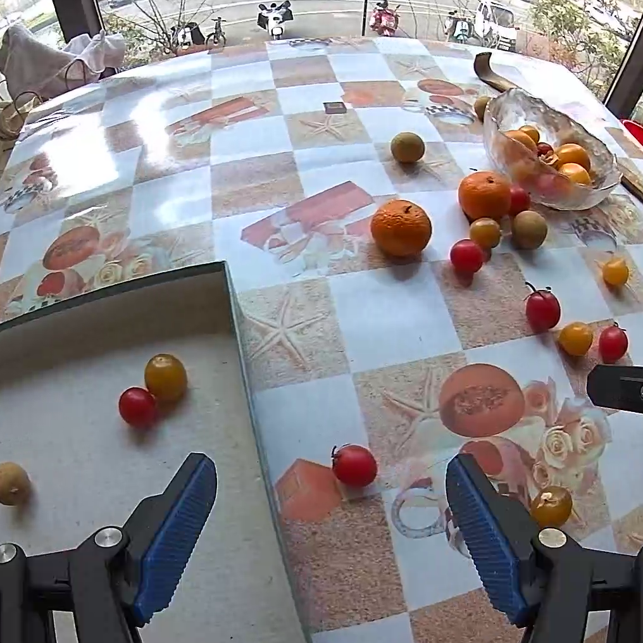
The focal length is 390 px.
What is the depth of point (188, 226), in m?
0.247
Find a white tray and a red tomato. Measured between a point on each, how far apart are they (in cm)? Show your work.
White tray: pixel (33, 387), depth ≈ 19.3 cm
Red tomato: pixel (356, 467), depth ≈ 17.2 cm
Gap across the image ≈ 20.1 cm
Depth gap = 19.3 - 17.2 = 2.1 cm
Straight-line distance = √(gap across the image² + depth gap²) = √(20.1² + 2.1²) = 20.2 cm
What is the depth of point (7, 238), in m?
0.248
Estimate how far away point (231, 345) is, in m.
0.209
